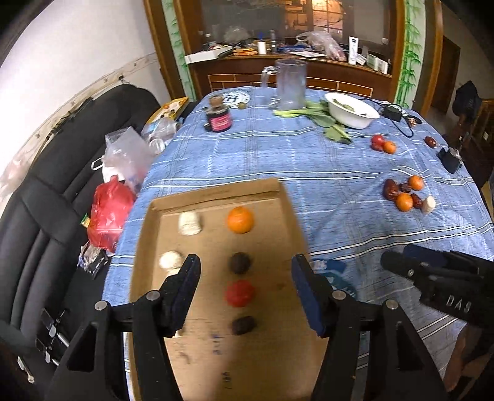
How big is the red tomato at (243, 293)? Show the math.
True size: about 3.0 cm
Edge pixels: (225, 293), (254, 293)
Apparent size = 254 - 225 = 29 px
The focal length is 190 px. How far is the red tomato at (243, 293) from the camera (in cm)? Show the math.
Depth = focal length * true size / apparent size = 190 * 3.0 / 29 = 19.7 cm
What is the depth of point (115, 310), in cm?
6.2
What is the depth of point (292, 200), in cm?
28.7
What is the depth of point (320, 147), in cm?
35.1
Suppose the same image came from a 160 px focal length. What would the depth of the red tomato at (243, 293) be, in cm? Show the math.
Depth = focal length * true size / apparent size = 160 * 3.0 / 29 = 16.6 cm
